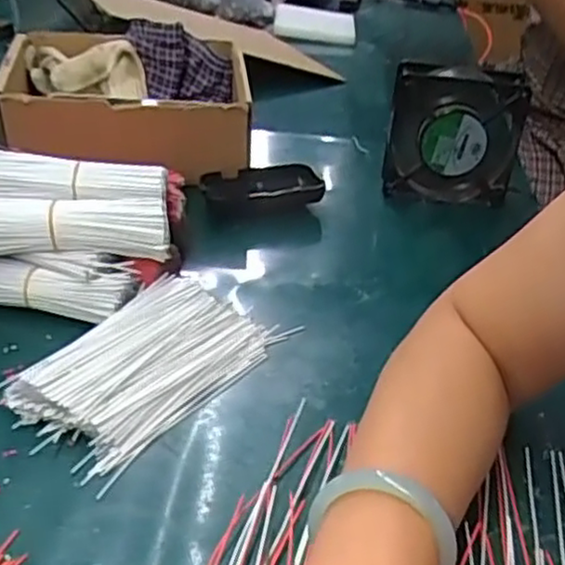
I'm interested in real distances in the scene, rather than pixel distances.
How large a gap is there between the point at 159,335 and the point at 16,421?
0.333ft

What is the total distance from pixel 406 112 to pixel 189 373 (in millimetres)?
335

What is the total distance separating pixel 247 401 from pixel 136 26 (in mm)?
450

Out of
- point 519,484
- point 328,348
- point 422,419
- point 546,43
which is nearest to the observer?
point 422,419

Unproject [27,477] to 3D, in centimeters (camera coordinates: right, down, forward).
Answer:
(-13.9, 10.6, 39.2)

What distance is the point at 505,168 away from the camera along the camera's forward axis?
0.675 m

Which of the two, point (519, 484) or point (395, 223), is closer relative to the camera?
point (519, 484)

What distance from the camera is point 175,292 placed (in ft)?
1.684

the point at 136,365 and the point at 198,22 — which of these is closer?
the point at 136,365

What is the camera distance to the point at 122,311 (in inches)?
19.24

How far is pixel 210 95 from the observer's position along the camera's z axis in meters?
0.756

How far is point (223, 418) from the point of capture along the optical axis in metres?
0.438

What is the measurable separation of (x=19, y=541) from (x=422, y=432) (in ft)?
0.678

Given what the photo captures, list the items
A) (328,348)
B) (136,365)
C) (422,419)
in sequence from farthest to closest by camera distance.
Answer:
(328,348)
(136,365)
(422,419)

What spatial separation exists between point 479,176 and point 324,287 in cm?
21.8

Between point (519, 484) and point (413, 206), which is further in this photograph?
point (413, 206)

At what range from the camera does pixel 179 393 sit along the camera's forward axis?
17.55 inches

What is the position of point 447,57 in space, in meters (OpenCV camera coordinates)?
(0.318, -0.431, 1.403)

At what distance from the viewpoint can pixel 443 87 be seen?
0.663 m

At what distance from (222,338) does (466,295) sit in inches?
6.80

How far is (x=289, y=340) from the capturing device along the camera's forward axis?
505mm

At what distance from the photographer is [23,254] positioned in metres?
0.516

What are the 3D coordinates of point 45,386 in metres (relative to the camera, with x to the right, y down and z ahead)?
(-0.137, 0.061, 0.421)
